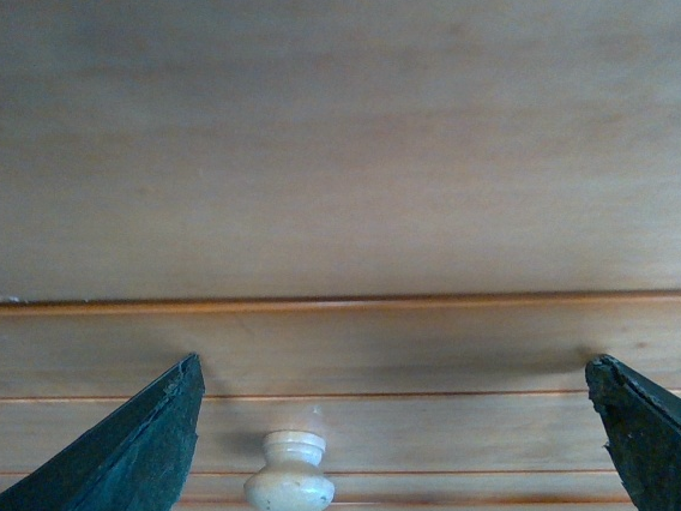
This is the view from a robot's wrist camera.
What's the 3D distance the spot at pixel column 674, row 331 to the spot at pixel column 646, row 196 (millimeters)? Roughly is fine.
40
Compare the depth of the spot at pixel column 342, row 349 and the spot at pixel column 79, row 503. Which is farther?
spot at pixel column 342, row 349
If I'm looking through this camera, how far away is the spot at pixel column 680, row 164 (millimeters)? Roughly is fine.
61
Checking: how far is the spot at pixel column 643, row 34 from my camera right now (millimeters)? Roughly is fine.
52
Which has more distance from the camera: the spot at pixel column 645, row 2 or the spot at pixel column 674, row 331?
spot at pixel column 674, row 331
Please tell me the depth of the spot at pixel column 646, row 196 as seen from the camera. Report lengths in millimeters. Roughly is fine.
64
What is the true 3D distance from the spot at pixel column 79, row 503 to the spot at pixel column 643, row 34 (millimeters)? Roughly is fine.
89
